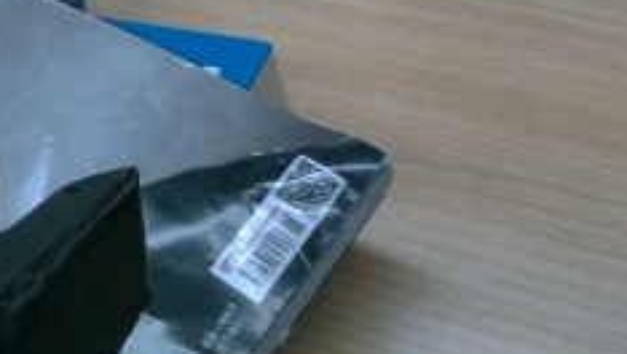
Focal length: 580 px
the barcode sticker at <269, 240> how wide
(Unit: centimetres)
1.4 centimetres
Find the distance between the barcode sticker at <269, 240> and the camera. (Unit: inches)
5.6 inches
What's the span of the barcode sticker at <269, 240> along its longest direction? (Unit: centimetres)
3.7 centimetres
